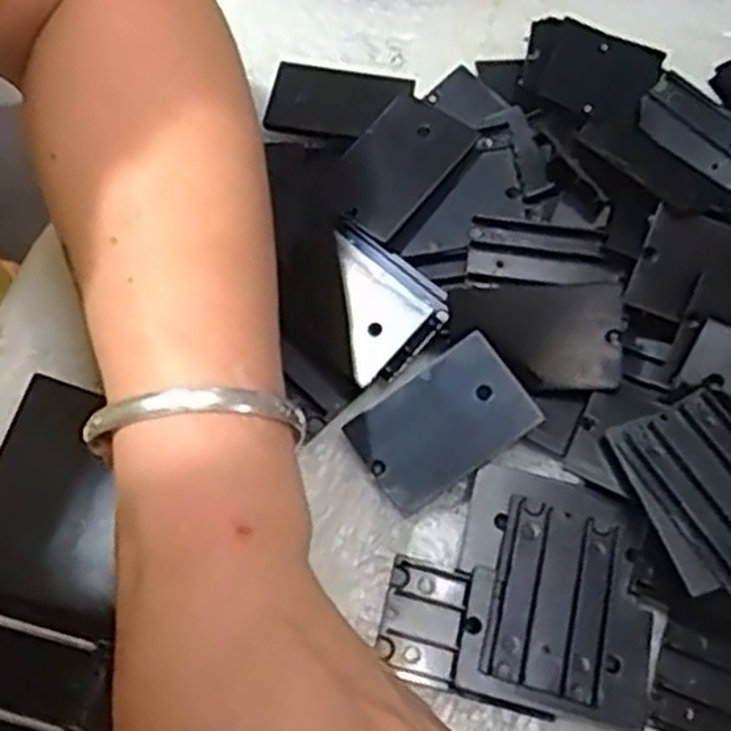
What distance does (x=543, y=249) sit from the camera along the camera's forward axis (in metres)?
0.310

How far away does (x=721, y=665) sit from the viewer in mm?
282

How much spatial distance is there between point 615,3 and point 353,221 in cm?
18.7

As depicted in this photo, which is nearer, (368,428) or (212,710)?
(212,710)

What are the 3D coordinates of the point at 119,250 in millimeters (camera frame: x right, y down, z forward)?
(-65, -30, 233)

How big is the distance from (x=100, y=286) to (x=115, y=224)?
0.017 m

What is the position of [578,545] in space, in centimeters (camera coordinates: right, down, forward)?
(6.6, 5.6, 28.5)

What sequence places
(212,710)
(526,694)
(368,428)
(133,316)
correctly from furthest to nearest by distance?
(368,428)
(526,694)
(133,316)
(212,710)

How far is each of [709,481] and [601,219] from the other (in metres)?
0.099

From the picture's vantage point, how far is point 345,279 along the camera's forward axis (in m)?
0.305

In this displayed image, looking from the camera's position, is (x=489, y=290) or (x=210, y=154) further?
(x=489, y=290)

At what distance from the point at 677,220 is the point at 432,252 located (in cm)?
8.2

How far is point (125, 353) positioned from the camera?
226 mm

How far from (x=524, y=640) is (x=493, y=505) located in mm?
43

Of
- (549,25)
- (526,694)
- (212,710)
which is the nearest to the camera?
(212,710)

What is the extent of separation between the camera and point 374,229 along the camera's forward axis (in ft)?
1.024

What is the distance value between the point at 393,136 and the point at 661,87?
10.9 centimetres

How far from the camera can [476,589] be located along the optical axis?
0.910 feet

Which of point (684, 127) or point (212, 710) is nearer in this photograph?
point (212, 710)

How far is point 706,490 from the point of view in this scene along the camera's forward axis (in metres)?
0.277

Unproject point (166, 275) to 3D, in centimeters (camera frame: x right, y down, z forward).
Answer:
(-5.1, -2.3, 22.5)

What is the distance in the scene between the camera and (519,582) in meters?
0.278

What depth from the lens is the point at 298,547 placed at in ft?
0.712
